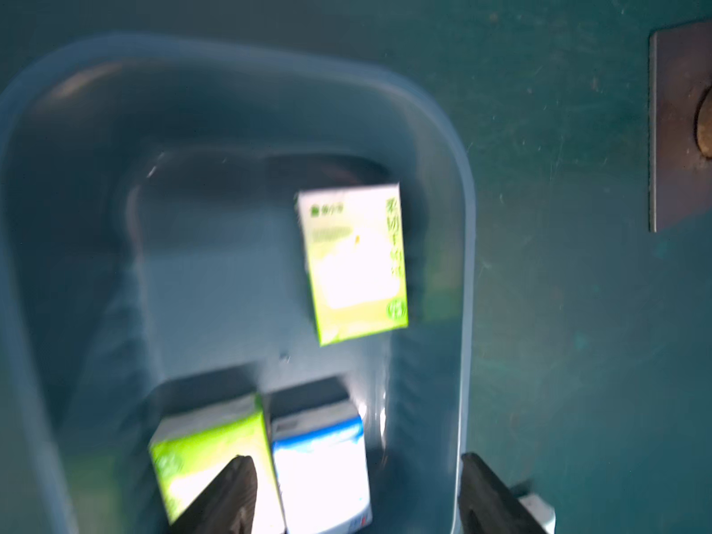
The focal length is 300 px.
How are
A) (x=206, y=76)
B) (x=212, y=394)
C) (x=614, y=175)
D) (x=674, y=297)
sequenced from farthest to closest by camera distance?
(x=674, y=297) → (x=614, y=175) → (x=212, y=394) → (x=206, y=76)

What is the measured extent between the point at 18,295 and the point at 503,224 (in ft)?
0.810

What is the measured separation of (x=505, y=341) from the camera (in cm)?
23.2

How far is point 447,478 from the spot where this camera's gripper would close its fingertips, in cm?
9.6

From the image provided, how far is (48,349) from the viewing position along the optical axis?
0.325ft

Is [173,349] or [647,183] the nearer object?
[173,349]

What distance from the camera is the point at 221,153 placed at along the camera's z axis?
156 mm

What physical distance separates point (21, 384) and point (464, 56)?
0.252 m

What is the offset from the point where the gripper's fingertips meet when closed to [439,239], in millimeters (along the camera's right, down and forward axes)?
(40, -69, 54)

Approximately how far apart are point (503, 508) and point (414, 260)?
0.380 ft

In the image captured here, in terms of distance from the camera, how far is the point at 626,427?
29.7 centimetres

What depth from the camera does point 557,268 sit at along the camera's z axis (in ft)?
0.785

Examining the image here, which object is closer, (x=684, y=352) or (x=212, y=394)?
(x=212, y=394)

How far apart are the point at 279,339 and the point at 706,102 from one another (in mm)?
389

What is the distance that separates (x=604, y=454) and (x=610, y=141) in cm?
28.1

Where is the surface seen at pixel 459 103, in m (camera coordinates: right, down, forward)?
(0.066, -0.096, 0.196)

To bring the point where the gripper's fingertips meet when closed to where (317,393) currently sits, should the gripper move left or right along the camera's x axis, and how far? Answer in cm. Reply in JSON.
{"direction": "left", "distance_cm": 2.5}

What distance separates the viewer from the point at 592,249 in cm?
24.8

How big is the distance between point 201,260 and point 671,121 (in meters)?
0.373

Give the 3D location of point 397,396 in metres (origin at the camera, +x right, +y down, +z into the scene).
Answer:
(0.028, 0.082, 0.197)

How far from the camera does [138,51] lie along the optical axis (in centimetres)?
9.3

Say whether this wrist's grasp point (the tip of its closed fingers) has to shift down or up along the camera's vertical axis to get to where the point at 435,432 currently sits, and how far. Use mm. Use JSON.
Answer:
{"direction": "down", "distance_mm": 31}

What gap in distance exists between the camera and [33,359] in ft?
0.306

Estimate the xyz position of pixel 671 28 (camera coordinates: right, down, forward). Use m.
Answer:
(0.243, -0.171, 0.241)

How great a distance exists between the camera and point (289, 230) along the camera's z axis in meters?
0.171

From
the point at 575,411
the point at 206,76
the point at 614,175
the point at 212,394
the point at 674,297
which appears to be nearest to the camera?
the point at 206,76
